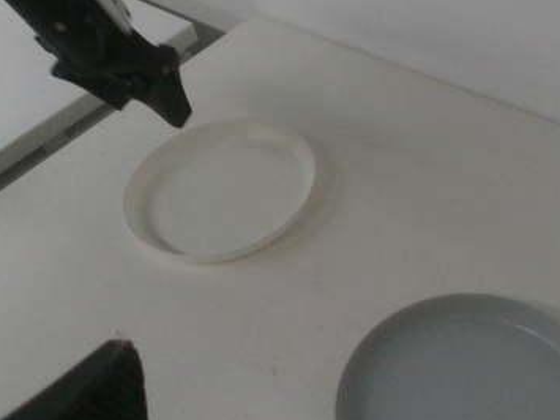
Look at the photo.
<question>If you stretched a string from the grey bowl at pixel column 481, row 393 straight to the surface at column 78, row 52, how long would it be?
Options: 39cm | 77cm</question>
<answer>39cm</answer>
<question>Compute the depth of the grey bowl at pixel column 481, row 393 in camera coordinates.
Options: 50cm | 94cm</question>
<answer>50cm</answer>
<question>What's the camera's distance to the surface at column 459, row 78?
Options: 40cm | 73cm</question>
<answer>73cm</answer>
